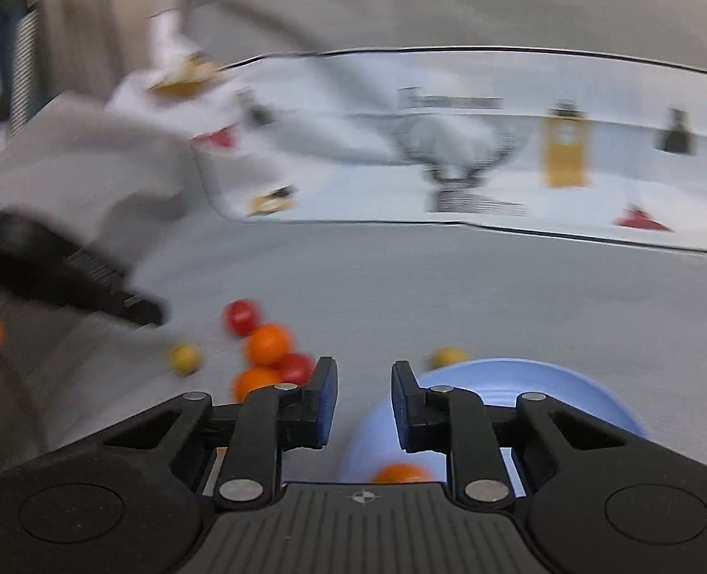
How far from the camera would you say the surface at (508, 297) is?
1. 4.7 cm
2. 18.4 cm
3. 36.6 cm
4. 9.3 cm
3
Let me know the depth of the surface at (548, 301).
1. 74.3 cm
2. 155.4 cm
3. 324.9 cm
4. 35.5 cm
4
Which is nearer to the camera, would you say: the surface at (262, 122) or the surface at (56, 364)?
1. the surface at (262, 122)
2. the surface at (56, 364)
2
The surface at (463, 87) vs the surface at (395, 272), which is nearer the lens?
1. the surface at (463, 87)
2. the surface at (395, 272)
2
